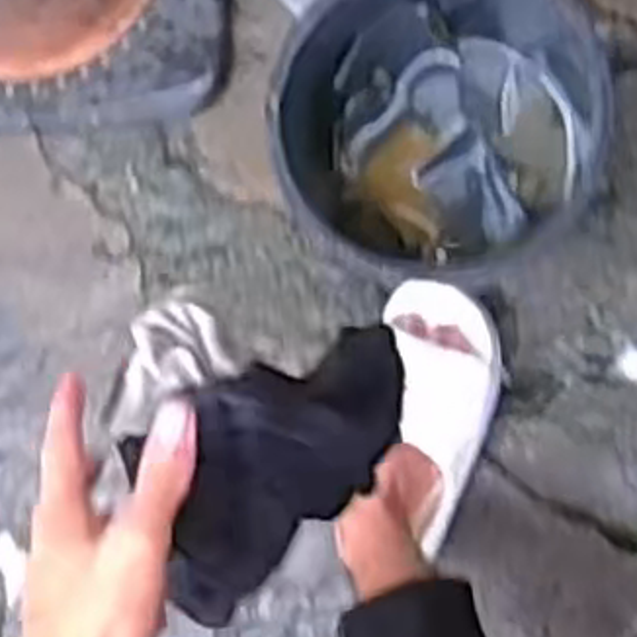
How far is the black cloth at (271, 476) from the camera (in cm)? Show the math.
Endpoints: (168, 588), (402, 365)
Physical span ~ 16.5 cm
Span in the image = sqrt((402 - 168)**2 + (588 - 365)**2) = 323 px
Focal length ~ 1340 px
Distance from the camera = focal length * physical span / span in the image = 1340 * 16.5 / 323 = 68.5 cm
